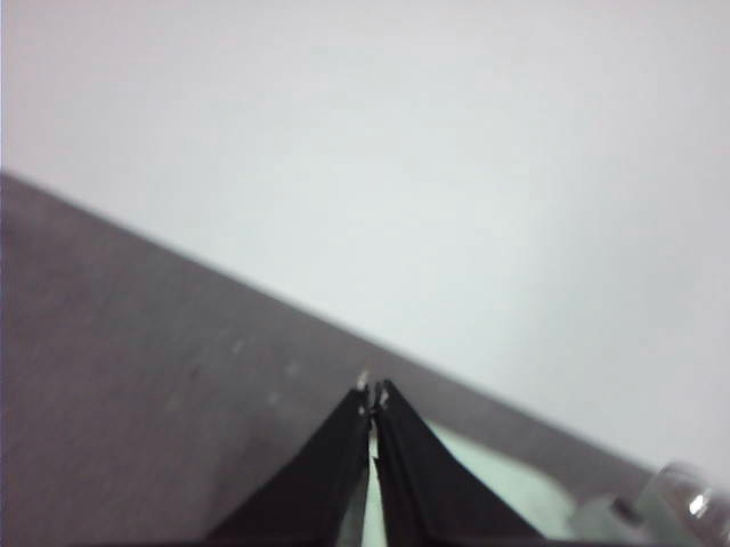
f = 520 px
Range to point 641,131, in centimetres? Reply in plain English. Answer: The camera is 74.4 cm from point 641,131.
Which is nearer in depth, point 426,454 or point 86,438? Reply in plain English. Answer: Point 426,454 is nearer the lens.
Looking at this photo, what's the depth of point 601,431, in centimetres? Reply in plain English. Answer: Somewhere near 89.6 cm.
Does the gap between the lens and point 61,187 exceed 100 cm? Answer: no
